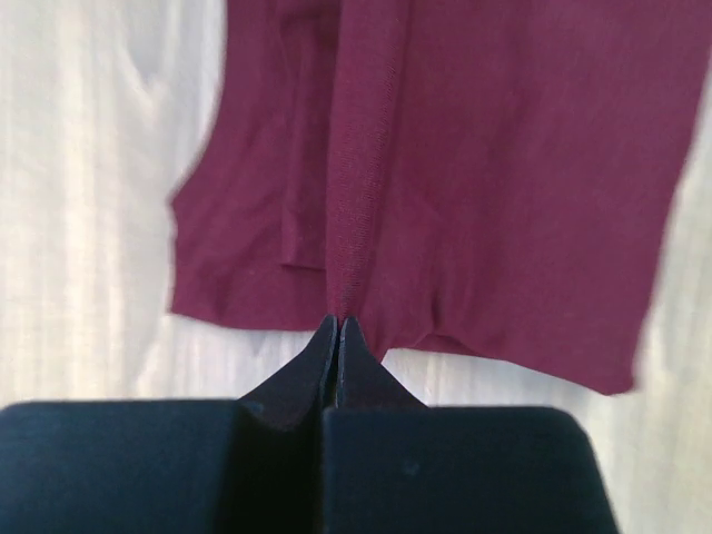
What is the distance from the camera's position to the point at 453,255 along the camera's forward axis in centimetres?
21.7

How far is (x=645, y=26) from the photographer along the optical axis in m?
0.201

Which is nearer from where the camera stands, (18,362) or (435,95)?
(435,95)

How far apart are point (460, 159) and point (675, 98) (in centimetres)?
10.3

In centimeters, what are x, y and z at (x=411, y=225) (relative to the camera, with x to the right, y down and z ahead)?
(2.5, -2.3, 21.2)

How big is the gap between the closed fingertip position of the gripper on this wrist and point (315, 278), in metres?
0.078

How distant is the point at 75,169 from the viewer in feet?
0.766

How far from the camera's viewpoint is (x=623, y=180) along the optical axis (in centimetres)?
20.7

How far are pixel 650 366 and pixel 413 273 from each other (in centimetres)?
13.3

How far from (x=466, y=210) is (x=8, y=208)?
24.9 cm

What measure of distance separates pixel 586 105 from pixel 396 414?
0.222 m

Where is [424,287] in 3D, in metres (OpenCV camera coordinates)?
(0.032, 0.007, 0.212)

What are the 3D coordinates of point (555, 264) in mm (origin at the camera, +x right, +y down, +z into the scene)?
(96, -4, 211)

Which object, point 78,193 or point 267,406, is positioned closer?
point 267,406

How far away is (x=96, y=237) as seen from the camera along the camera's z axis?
0.235 metres

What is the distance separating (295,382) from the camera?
0.293 feet

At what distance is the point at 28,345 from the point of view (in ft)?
0.796

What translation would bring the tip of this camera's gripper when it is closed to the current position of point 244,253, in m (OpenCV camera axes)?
(-0.054, -0.027, 0.077)

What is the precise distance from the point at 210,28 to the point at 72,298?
16.3 cm

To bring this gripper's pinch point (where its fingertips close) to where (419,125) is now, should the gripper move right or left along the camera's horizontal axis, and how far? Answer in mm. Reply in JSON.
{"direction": "right", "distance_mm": 35}

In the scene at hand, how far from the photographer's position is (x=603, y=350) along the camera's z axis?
8.28 inches

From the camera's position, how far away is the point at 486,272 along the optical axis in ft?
0.708

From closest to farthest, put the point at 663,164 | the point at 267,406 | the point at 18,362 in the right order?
the point at 267,406, the point at 663,164, the point at 18,362

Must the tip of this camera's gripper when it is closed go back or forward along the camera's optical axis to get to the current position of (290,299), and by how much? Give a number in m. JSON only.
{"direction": "forward", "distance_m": 0.076}

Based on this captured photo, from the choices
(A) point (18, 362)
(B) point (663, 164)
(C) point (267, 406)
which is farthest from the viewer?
(A) point (18, 362)

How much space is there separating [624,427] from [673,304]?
6.8cm

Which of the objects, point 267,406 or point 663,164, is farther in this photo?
point 663,164
